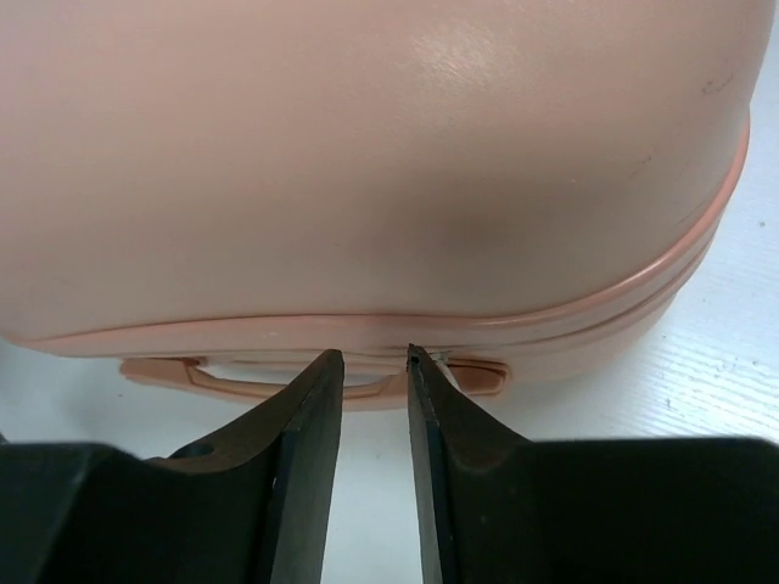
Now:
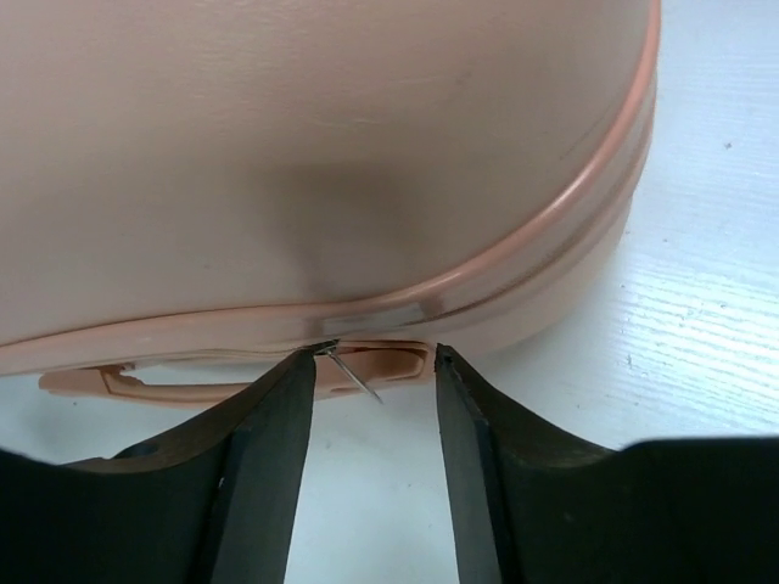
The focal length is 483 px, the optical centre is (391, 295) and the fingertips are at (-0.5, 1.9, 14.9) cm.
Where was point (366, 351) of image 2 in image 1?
[455, 367]
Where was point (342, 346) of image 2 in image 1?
[443, 357]
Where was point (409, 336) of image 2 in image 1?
[496, 356]
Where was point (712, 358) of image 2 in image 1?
[744, 407]
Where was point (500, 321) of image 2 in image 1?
[570, 354]
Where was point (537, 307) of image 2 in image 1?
[598, 347]
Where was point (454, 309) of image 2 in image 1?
[544, 338]
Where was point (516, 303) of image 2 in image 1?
[589, 340]
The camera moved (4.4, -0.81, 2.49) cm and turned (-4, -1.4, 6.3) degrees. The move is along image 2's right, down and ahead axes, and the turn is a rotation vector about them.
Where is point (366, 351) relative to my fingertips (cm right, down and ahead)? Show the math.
Same point in image 1: (455, 367)
Lens distortion: small
Without the rotation = (455, 367) rotated by (4, 1.4, -6.3) degrees = (472, 325)
Disparity in x = 472 - 366 = 106 px
Pixels from centre = 472 - 391 = 81 px
Depth = (focal length * move right - pixels from centre * move ahead) / disparity = (483 * 4.4 - 81 * 2.49) / 106 = (2125.2 - 201.69) / 106 = 1923.51 / 106 = 18.1 cm
Right of the camera = (x - centre x) * depth / focal length = (366 - 391) * 18.1 / 483 = -0.9 cm
Down from the camera = (y - centre y) * depth / focal length = (351 - 295) * 18.1 / 483 = 2.1 cm
Offset = (right, down, depth) - fingertips = (-0.9, 2.1, 18.1) - (-0.5, 1.9, 14.9) = (-0.4, 0.2, 3.2) cm
Between the fingers? no
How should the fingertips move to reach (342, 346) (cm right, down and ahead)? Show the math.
Same point in image 1: (443, 357)
Lens distortion: small
Without the rotation = (443, 357) rotated by (4, 1.4, -6.3) degrees = (459, 316)
Disparity in x = 459 - 342 = 117 px
Pixels from centre = 459 - 391 = 68 px
Depth = (focal length * move right - pixels from centre * move ahead) / disparity = (483 * 4.4 - 68 * 2.49) / 117 = (2125.2 - 169.32) / 117 = 1955.88 / 117 = 16.7 cm
Right of the camera = (x - centre x) * depth / focal length = (342 - 391) * 16.7 / 483 = -1.7 cm
Down from the camera = (y - centre y) * depth / focal length = (346 - 295) * 16.7 / 483 = 1.8 cm
Offset = (right, down, depth) - fingertips = (-1.7, 1.8, 16.7) - (-0.5, 1.9, 14.9) = (-1.2, -0.1, 1.8) cm
Between the fingers? maybe
